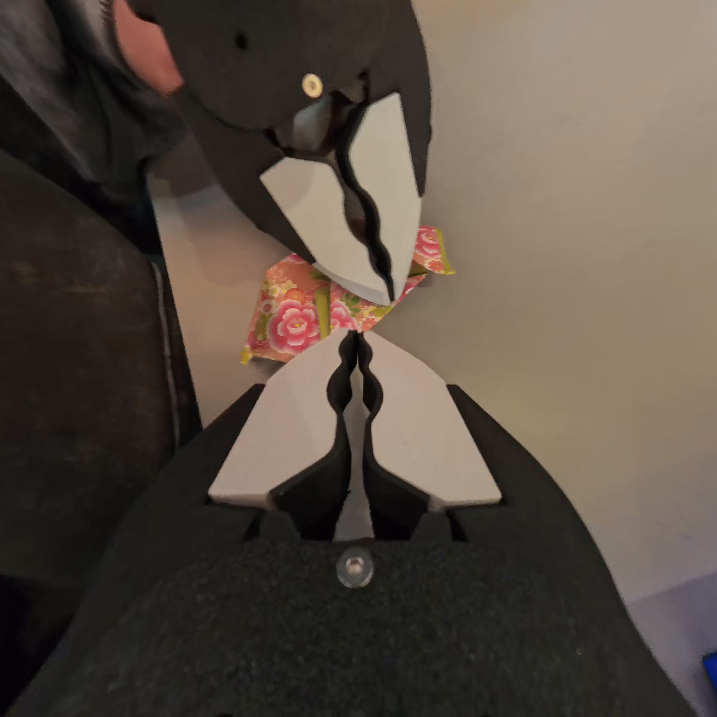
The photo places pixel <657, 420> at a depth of 6.6 inches.
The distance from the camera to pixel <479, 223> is 7.5 inches.
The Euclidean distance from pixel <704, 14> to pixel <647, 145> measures 4.5 inches.
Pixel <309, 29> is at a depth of 3.7 inches.
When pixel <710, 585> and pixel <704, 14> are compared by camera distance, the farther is pixel <704, 14>.
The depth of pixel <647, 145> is 7.6 inches.
